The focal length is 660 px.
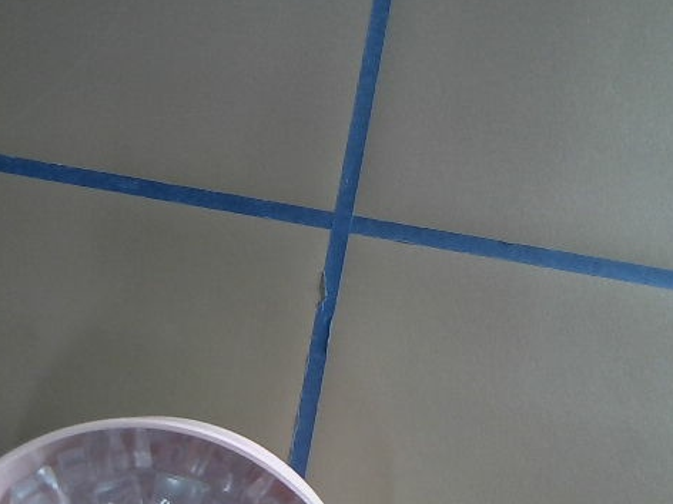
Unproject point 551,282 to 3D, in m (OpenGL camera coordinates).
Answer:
(0.115, -0.016, -0.363)

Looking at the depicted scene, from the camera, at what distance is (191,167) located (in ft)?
1.20

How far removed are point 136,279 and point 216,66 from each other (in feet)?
0.42

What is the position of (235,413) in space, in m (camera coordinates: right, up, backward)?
(-0.055, -0.088, -0.363)

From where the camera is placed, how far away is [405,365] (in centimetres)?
36.3

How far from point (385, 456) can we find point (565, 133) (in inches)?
7.90

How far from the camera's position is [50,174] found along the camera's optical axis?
365mm

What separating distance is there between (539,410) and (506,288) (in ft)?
0.22

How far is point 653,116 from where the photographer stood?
1.191ft

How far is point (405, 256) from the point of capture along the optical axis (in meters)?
0.36

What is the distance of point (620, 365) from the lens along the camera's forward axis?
36.2cm

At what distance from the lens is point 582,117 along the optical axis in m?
0.36

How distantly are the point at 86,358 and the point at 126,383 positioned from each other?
0.088ft

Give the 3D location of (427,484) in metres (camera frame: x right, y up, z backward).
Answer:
(0.048, -0.124, -0.362)

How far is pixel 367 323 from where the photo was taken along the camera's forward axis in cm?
36.3

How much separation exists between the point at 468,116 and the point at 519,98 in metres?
0.03

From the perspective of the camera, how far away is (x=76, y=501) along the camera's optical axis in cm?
30.7

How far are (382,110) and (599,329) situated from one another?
0.17 metres
